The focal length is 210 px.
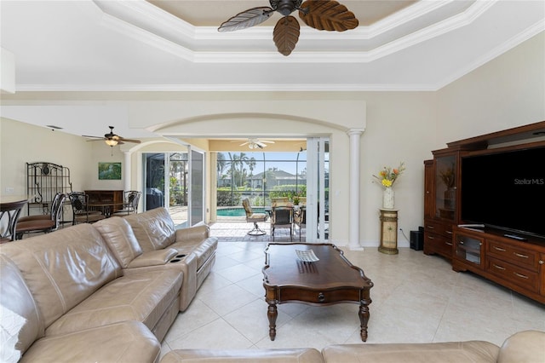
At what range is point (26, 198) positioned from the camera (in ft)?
11.8

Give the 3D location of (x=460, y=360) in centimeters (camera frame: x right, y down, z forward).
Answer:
(97, 92, 110)

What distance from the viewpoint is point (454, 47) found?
322 cm

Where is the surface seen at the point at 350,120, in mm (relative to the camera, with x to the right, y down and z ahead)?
(1551, -1212, 4223)

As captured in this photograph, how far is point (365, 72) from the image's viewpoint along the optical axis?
3.90m

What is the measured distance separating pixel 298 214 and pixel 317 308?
10.5ft

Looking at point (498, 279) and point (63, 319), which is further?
point (498, 279)

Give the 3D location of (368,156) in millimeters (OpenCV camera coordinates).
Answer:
(2037, -534, 4512)

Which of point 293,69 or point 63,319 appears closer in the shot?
point 63,319

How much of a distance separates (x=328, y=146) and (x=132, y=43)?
394cm

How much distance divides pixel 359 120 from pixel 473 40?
6.01 feet

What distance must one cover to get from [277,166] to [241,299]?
7.51 m

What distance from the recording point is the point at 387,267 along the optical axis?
3410mm

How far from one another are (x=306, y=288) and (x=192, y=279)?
4.23 ft

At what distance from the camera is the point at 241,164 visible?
974 centimetres

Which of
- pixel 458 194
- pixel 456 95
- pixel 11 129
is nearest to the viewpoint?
pixel 458 194

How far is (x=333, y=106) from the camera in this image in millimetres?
4238

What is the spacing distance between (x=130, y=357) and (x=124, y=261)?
55.9 inches

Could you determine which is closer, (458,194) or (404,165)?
(458,194)

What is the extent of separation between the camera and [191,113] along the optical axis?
14.0 ft

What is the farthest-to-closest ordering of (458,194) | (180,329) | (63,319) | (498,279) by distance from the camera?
(458,194), (498,279), (180,329), (63,319)

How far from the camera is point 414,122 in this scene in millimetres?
4469

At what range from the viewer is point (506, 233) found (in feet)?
8.96
